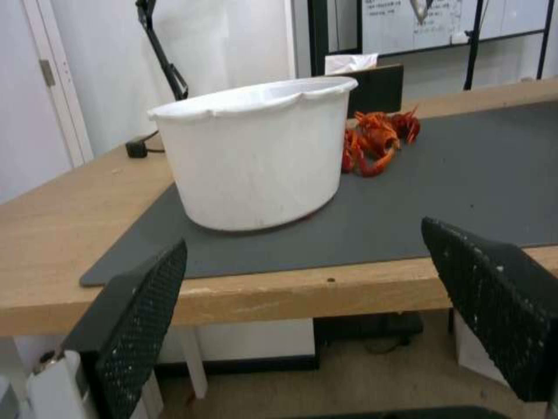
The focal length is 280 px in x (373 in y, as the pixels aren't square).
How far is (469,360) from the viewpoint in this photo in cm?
102.7

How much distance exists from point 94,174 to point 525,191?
2.239 feet

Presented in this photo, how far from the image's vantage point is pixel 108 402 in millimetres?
69

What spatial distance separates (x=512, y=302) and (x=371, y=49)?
255.4cm

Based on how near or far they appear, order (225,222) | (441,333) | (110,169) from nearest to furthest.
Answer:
(225,222), (110,169), (441,333)

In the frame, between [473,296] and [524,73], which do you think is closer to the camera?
[473,296]

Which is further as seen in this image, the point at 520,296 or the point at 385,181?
the point at 385,181

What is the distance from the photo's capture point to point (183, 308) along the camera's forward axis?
224mm

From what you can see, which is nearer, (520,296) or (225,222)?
(520,296)

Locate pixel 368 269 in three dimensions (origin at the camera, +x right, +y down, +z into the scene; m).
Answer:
(0.070, 0.030, 0.213)

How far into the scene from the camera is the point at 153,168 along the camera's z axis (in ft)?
1.778

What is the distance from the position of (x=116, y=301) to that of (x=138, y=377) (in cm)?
1.8

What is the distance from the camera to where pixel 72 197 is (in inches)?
18.15

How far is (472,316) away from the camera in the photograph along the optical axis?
0.089 meters

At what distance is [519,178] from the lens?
292mm

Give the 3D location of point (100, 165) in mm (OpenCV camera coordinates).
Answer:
(-389, -85, 618)

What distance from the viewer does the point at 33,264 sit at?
0.295m

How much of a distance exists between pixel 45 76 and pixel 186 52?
33.3 centimetres

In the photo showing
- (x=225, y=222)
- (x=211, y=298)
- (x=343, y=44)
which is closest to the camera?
(x=211, y=298)

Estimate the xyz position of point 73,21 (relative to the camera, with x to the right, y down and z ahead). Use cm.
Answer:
(-56.2, -40.8, 77.0)

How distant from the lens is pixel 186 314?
0.740ft

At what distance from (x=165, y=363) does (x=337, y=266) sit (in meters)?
1.151

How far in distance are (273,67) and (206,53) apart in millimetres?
194
